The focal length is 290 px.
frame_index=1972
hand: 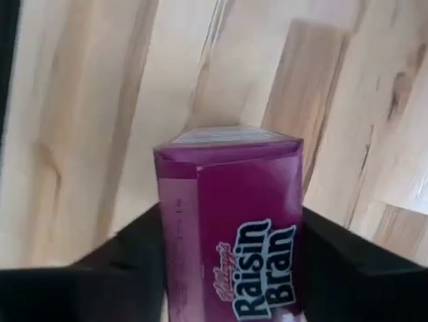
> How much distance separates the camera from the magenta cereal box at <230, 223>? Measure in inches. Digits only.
2.9
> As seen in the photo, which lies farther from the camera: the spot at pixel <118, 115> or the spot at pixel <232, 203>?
spot at pixel <118, 115>
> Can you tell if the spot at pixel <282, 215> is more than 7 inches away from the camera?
no
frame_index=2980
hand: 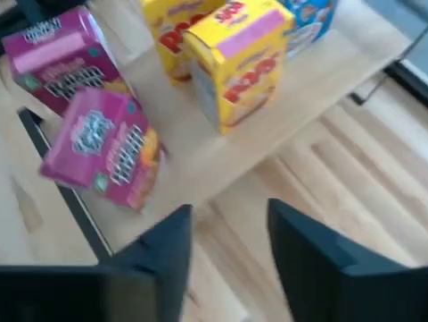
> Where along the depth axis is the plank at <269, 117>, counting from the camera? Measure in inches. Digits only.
12.6
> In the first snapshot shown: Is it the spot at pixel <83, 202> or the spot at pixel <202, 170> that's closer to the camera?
spot at pixel <202, 170>
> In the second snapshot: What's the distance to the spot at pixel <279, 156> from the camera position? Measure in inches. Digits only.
18.2
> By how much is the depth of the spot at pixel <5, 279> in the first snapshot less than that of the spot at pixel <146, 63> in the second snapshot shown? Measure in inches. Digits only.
12.6
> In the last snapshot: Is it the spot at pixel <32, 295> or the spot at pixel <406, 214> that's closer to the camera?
spot at pixel <32, 295>
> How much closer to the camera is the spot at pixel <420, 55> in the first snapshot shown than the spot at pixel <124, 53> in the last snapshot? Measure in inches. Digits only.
13.8
